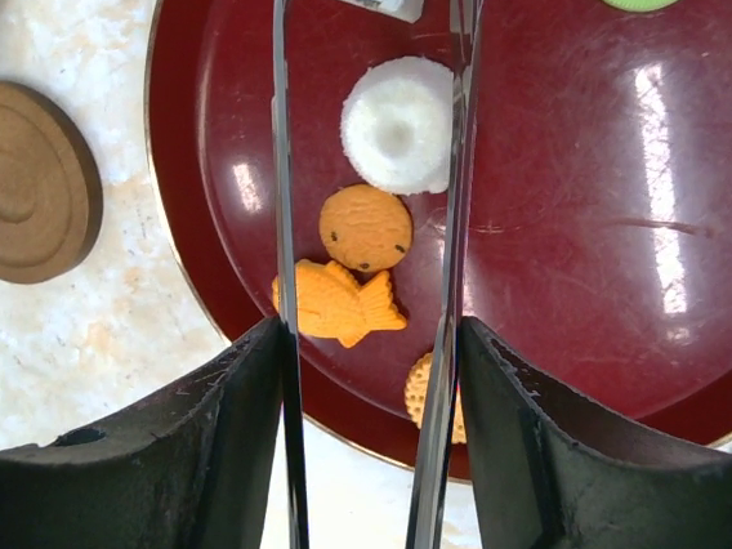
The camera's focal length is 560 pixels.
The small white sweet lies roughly 9.9 cm from the fingertips.
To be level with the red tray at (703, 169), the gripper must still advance 8.6 cm.
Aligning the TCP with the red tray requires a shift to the right.
